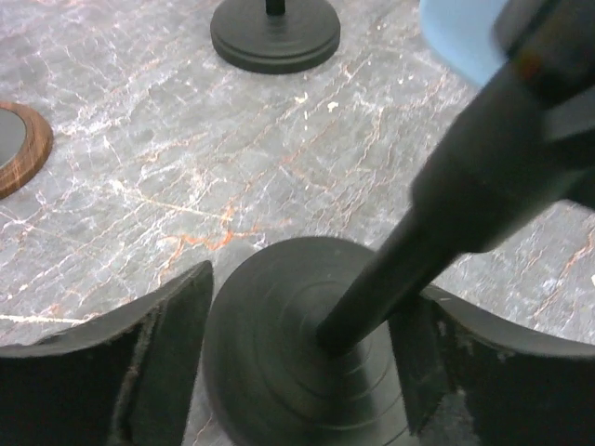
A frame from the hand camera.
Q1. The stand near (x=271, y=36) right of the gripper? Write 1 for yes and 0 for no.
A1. 0

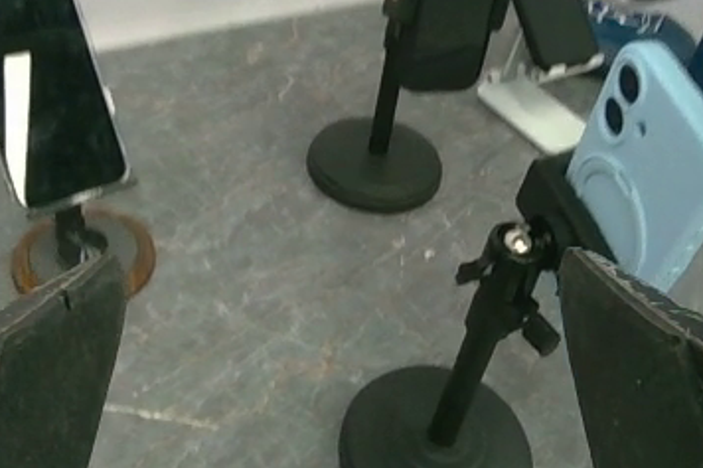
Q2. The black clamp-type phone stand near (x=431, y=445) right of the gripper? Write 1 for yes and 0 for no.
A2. 1

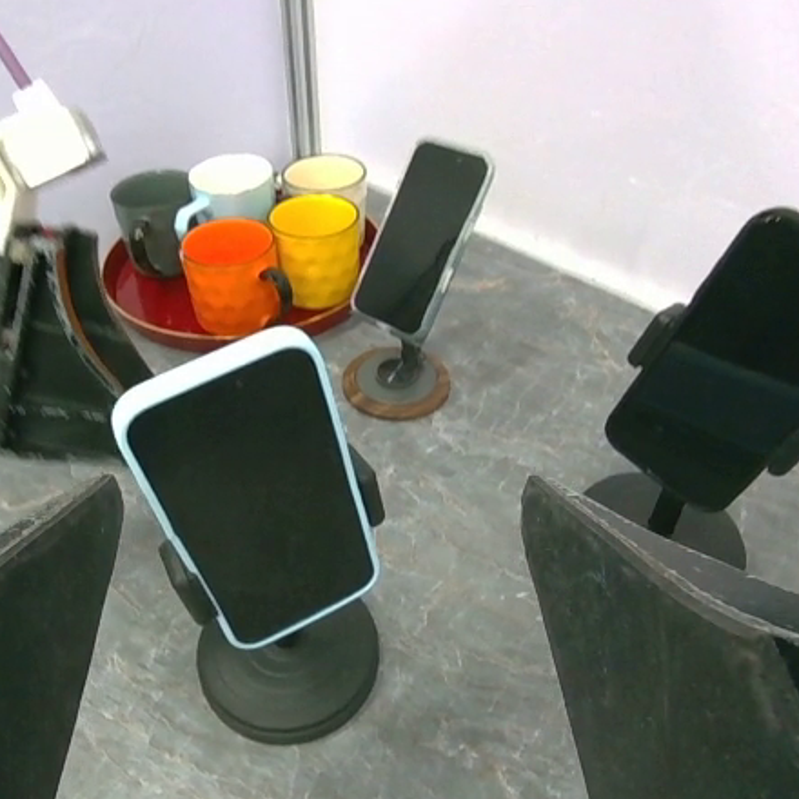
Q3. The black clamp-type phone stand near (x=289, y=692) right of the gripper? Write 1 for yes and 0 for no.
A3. 0

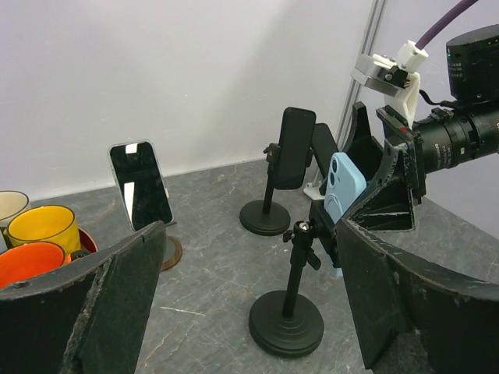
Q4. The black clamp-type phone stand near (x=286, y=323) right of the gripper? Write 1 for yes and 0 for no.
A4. 1

